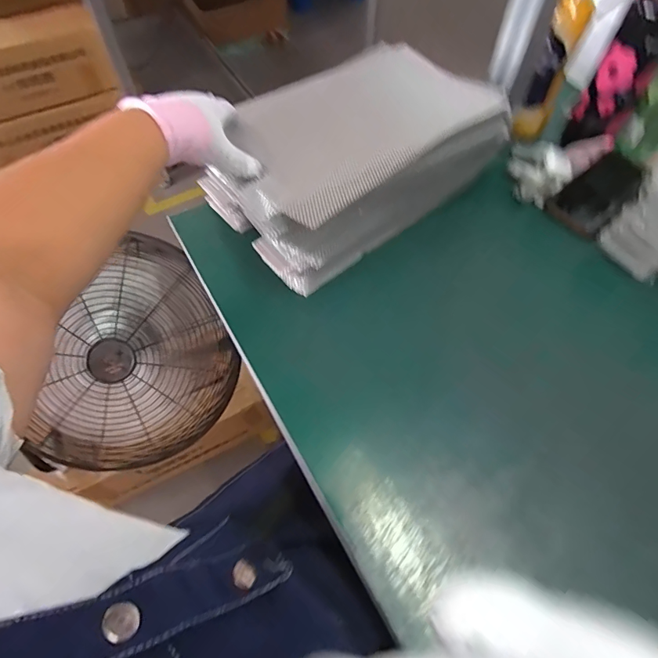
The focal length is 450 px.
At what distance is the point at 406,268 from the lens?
23.48 inches

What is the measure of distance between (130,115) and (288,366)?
326 mm

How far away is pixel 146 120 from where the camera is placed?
38.2 centimetres

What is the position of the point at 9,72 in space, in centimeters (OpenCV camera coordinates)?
(-86.5, -69.4, 120.4)

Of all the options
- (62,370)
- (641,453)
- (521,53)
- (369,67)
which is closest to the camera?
(641,453)

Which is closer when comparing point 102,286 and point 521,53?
point 521,53

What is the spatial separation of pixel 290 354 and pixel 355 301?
113 mm

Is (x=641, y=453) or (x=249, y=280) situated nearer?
(x=641, y=453)

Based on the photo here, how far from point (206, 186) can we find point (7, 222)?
32.6cm

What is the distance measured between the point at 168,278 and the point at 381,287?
0.429 meters

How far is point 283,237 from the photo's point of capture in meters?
0.482

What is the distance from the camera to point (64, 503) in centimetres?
20.5

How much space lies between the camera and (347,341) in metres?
0.592

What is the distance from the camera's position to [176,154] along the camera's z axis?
415 mm

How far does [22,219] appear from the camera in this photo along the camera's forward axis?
29.9cm

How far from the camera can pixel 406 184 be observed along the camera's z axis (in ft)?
1.723

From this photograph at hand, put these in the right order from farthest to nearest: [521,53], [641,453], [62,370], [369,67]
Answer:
[62,370] → [369,67] → [521,53] → [641,453]

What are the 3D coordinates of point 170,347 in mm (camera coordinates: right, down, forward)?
(-296, 34, 831)

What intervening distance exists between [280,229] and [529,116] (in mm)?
486

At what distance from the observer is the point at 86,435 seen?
790 millimetres

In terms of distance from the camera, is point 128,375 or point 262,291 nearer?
point 262,291

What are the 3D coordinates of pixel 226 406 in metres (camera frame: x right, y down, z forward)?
(-0.209, 0.158, 0.912)

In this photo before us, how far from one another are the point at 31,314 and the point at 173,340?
1.765 feet
